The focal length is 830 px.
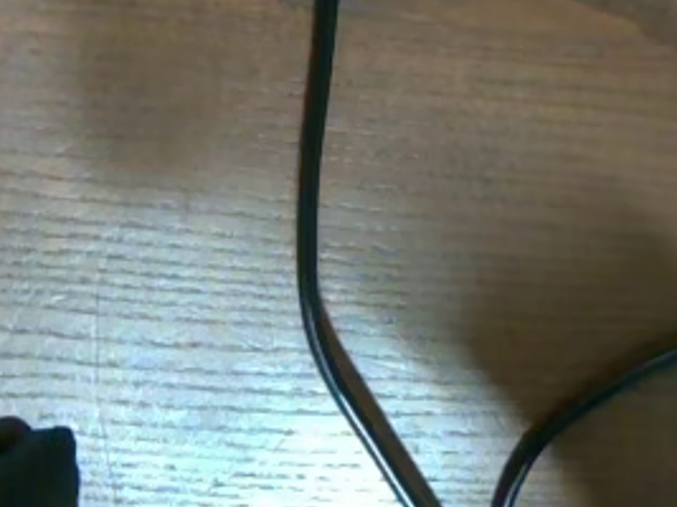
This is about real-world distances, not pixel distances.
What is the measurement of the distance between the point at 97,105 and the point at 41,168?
1.8 cm

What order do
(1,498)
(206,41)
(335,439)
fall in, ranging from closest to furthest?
(1,498), (206,41), (335,439)

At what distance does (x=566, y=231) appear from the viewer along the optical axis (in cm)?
19.1

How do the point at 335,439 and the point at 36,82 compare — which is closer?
the point at 36,82

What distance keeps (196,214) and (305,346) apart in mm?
39

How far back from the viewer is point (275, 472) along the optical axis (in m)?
0.200

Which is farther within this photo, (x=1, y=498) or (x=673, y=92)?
(x=673, y=92)

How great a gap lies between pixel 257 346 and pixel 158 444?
1.24 inches

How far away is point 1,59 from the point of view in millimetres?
174

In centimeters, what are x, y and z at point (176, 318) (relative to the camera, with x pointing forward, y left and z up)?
(18.9, 3.5, -1.4)

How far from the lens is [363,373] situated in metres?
0.195

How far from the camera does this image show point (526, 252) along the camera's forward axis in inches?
7.53

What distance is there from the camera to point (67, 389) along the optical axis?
19.1 centimetres

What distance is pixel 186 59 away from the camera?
0.176 m

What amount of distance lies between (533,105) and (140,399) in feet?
0.361

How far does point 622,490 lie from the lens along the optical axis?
0.208 meters

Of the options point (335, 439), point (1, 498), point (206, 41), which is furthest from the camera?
point (335, 439)

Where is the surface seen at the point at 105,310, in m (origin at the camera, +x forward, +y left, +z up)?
(0.188, 0.050, -0.012)

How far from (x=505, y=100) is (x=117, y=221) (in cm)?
8.9

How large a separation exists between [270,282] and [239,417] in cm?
3.2

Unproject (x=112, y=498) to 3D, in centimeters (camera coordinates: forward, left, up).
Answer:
(19.8, 5.0, -5.4)

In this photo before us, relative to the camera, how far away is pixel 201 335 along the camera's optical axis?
0.191 m
